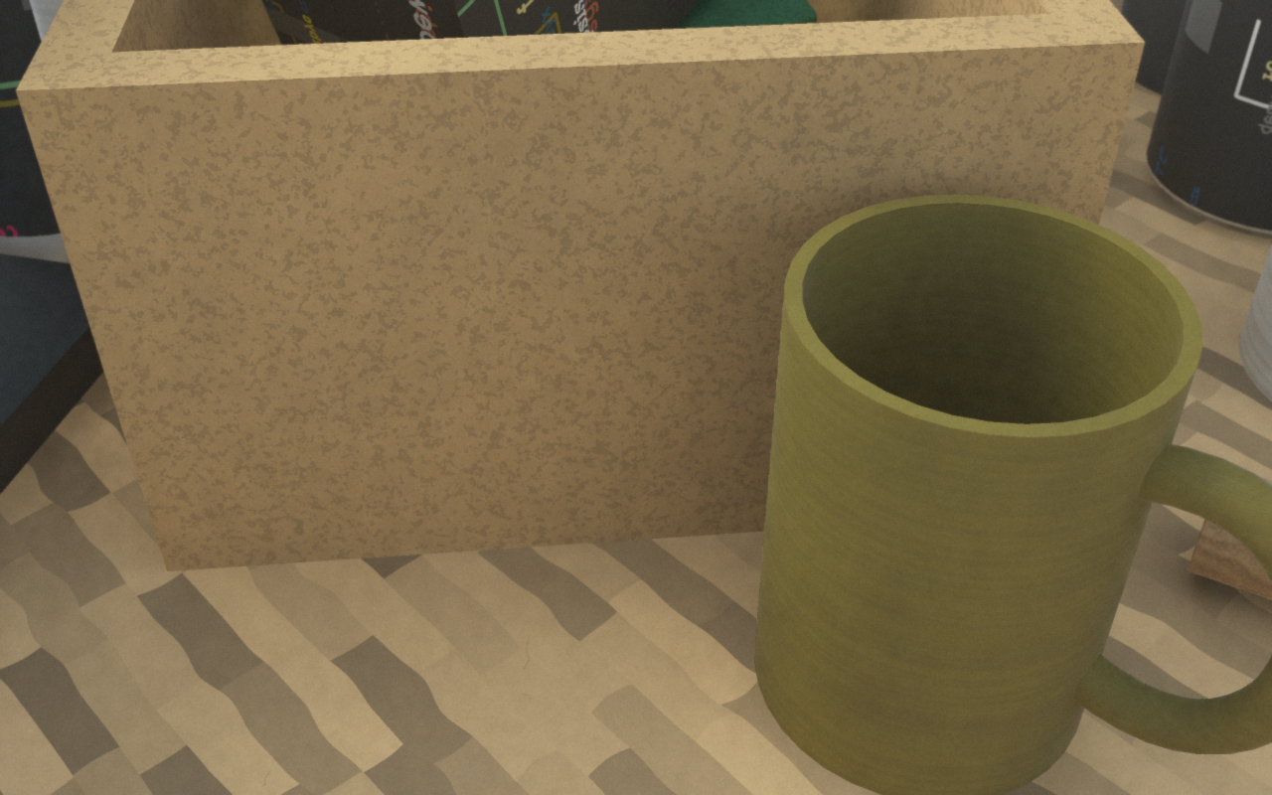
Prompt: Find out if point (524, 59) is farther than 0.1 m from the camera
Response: yes

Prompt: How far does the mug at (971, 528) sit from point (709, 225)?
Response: approx 0.083 m

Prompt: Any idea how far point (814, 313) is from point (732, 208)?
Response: roughly 0.028 m

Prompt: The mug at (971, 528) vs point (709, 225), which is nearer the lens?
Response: The nearer one is the mug at (971, 528).

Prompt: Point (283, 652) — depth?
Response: Close to 0.297 m.

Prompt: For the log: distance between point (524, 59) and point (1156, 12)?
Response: 0.315 m or so.

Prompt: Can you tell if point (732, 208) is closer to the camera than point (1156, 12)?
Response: yes

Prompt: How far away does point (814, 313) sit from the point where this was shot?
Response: It's 0.256 m away.

